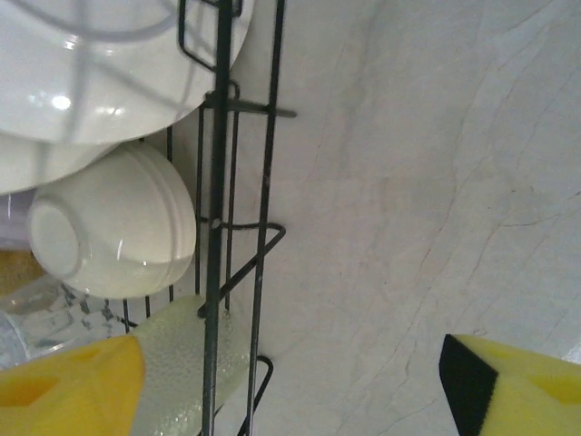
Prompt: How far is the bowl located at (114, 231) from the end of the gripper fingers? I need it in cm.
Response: about 15.3 centimeters

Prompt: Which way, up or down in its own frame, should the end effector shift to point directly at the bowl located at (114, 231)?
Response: down

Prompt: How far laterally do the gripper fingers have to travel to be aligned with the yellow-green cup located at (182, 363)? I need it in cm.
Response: 6.3 centimeters left

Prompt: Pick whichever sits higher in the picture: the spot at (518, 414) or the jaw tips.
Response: the jaw tips

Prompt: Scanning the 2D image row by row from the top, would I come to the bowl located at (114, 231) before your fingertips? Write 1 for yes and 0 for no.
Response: 1

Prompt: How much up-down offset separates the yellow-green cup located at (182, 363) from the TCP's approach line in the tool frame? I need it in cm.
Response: 9.6 centimeters down

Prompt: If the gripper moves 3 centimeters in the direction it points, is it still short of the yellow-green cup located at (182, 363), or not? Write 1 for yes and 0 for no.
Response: 1

